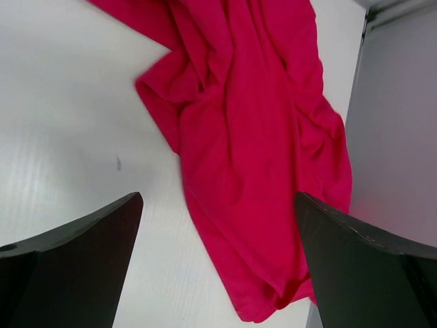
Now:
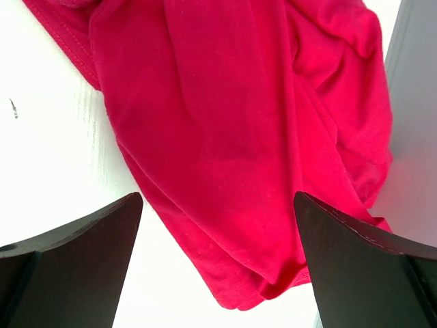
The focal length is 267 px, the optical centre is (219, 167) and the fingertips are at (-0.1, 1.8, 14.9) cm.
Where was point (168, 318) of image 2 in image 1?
out of view
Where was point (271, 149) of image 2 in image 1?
[284, 194]
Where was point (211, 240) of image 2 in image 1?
[240, 262]
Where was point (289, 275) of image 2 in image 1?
[292, 291]
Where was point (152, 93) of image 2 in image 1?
[213, 156]
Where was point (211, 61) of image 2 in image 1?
[250, 137]
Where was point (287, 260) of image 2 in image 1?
[291, 279]
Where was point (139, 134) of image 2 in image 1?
[203, 184]
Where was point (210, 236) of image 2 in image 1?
[242, 256]
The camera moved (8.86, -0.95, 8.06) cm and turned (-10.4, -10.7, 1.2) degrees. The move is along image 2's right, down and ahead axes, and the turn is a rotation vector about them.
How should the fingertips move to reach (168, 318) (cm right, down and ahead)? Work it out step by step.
Same point in image 1: out of view, so can't triangulate
Depth by eye ~ 24.3 cm
Right of the camera = (x - centre x) * depth / focal length = (168 - 219) * 24.3 / 267 = -4.6 cm
Down from the camera = (y - centre y) * depth / focal length = (318 - 167) * 24.3 / 267 = 13.7 cm
Offset = (right, down, depth) - fingertips = (-4.6, 13.7, 24.3) - (-0.1, 1.8, 14.9) = (-4.5, 11.9, 9.4) cm
Between the fingers? no
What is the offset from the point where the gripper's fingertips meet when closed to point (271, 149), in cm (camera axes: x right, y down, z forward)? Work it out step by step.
Same point in image 1: (284, 194)
Lens distortion: small
Corrected for the turn = (284, 194) rotated by (10.4, 10.7, -1.2) degrees = (340, 143)
Shift in x = 340 - 271 = 69 px
Pixels from centre = 340 - 219 = 121 px
Depth = (focal length * move right - pixels from centre * move ahead) / shift = (267 * 8.86 - 121 * 8.06) / 69 = (2365.62 - 975.26) / 69 = 1390.36 / 69 = 20.2 cm
Right of the camera = (x - centre x) * depth / focal length = (271 - 219) * 20.2 / 267 = 3.9 cm
Down from the camera = (y - centre y) * depth / focal length = (149 - 167) * 20.2 / 267 = -1.4 cm
Offset = (right, down, depth) - fingertips = (3.9, -1.4, 20.2) - (-0.1, 1.8, 14.9) = (4.0, -3.2, 5.3) cm
Between the fingers? no
